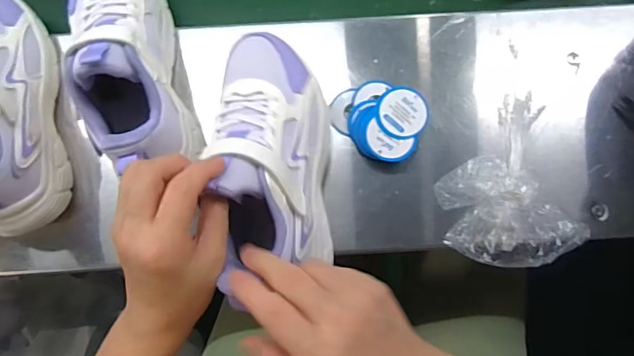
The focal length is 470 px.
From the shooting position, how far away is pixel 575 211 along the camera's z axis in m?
0.439

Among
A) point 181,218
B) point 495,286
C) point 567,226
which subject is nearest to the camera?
point 181,218

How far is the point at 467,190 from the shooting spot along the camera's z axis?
442 millimetres

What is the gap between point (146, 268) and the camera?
0.282 metres

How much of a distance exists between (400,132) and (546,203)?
0.491ft

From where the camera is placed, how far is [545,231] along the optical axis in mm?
430

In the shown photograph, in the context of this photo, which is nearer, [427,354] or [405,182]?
[427,354]

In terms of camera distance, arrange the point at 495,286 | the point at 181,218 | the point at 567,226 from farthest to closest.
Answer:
the point at 495,286 → the point at 567,226 → the point at 181,218

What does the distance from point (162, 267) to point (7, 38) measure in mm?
290

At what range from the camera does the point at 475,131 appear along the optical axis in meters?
0.459

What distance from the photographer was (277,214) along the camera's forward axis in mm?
341

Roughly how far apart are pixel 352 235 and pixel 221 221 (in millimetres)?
174

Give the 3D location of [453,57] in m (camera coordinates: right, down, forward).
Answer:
(0.137, -0.122, 0.475)

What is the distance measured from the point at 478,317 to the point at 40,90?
556mm

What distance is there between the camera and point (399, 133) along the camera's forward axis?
440 millimetres

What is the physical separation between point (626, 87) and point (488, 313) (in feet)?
1.006

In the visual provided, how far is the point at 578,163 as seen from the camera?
45.6 cm

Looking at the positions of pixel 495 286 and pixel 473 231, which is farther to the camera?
pixel 495 286

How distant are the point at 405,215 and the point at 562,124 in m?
0.179

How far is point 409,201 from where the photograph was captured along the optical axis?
45.3cm

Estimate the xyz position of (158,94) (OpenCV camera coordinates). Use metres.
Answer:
(-0.127, -0.067, 0.378)

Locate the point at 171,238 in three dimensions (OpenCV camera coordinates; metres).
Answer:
(-0.086, 0.035, 0.279)

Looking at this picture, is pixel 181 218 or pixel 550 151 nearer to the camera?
pixel 181 218
